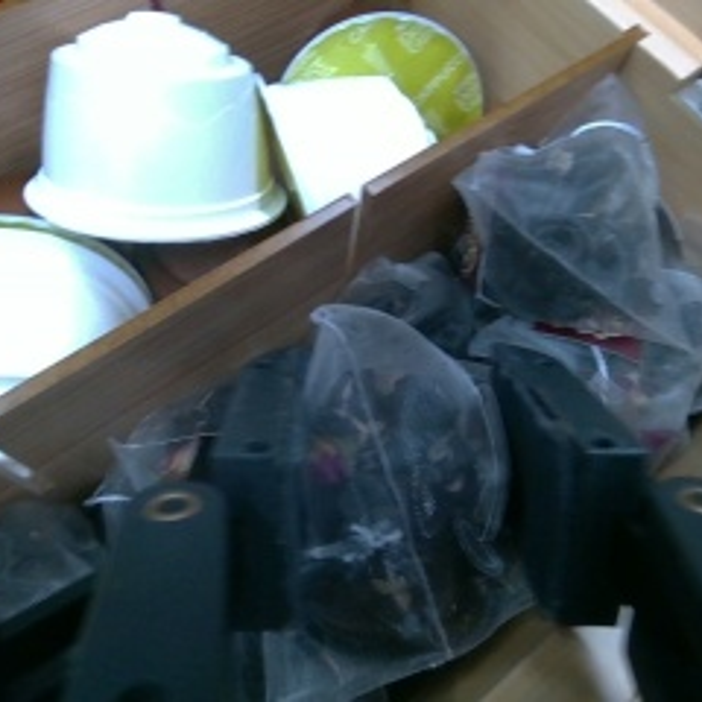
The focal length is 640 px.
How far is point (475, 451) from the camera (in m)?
0.085
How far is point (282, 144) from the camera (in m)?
0.119
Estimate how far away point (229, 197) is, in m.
0.121
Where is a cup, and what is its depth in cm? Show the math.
Position in the image: (153, 174)
Edges: (45, 127), (264, 127)
Apparent span = 264 − 45 = 219 px
Actual span ≈ 4.1 cm
Distance = focal length × actual span ÷ apparent span = 640 × 4.1 ÷ 219 = 12.0 cm
